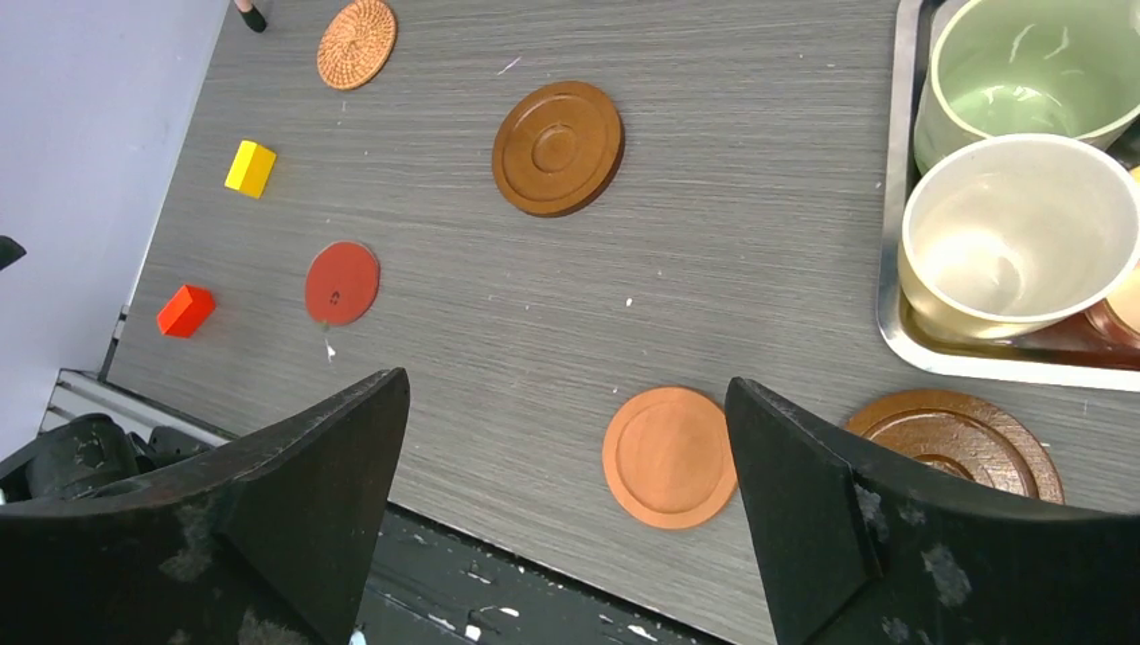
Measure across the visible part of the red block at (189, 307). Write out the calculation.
Real size ≈ 6.1 cm
Edges: (165, 335), (206, 289)
Size in the image = √((206 - 165)² + (335 - 289)²) = 62 px
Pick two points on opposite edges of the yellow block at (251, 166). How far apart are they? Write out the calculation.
Real size ≈ 5.0 cm
Edges: (242, 192), (260, 146)
Size in the image = √((260 - 242)² + (192 - 146)²) = 49 px
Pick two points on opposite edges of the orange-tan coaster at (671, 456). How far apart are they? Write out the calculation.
Real size ≈ 8.9 cm
Edges: (653, 389), (681, 529)
Size in the image = √((681 - 653)² + (529 - 389)²) = 143 px
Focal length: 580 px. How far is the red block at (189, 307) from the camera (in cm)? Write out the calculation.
Depth = focal length · real size / size in the image = 580 · 6.1 / 62 = 57.1 cm
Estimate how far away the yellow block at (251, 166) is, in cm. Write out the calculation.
Depth = focal length · real size / size in the image = 580 · 5.0 / 49 = 59.2 cm
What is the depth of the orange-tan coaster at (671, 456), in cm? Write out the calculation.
Depth = focal length · real size / size in the image = 580 · 8.9 / 143 = 36.1 cm
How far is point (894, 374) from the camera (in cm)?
33.5
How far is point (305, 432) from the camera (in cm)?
10.2
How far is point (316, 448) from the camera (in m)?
0.10
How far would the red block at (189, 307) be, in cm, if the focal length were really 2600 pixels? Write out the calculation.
Depth = focal length · real size / size in the image = 2600 · 6.1 / 62 = 255.8 cm
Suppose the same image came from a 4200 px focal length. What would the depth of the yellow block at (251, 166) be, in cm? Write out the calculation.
Depth = focal length · real size / size in the image = 4200 · 5.0 / 49 = 428.6 cm
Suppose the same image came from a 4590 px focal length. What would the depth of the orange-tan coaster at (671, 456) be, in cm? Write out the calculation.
Depth = focal length · real size / size in the image = 4590 · 8.9 / 143 = 285.7 cm
